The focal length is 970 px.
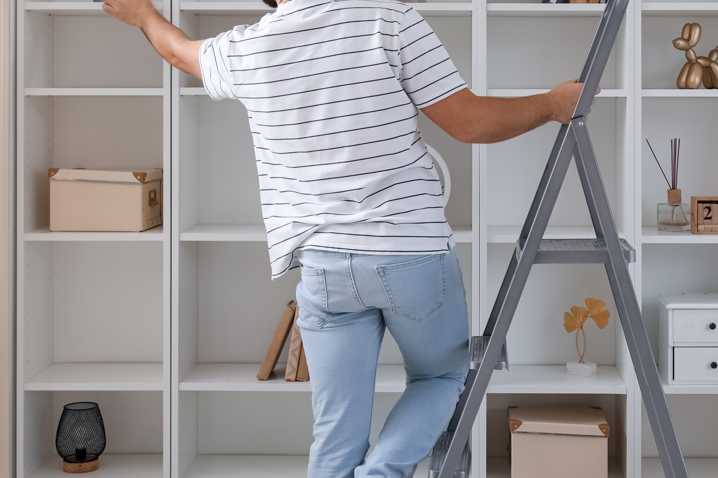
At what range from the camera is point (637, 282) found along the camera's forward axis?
271cm

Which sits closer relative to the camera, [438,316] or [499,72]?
[438,316]

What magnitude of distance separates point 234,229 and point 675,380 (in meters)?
1.33

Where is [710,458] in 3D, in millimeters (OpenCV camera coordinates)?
(1081, 678, 2906)

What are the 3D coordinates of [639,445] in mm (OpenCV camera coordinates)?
(782, 578, 2655)

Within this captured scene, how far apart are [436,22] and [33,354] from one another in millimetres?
1534

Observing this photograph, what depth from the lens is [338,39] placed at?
1.77m

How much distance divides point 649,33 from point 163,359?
175cm

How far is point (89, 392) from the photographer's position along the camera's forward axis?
310 centimetres

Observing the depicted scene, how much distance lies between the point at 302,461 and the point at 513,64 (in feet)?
4.51

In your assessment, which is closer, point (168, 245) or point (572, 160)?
point (572, 160)

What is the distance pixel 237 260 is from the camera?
307 centimetres

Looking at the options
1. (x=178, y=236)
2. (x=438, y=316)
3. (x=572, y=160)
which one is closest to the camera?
(x=438, y=316)

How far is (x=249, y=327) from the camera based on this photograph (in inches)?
121

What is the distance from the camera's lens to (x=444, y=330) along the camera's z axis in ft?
6.04

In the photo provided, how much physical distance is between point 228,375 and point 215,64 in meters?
1.20

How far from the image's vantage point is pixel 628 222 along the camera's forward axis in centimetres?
263

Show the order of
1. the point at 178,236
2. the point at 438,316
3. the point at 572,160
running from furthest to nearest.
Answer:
the point at 178,236
the point at 572,160
the point at 438,316

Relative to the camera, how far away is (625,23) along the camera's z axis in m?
2.64

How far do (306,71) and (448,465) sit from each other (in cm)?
76

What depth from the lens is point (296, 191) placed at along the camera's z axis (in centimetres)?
186

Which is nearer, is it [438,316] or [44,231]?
[438,316]

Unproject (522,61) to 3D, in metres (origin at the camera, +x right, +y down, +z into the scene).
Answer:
(0.50, -0.54, 2.94)
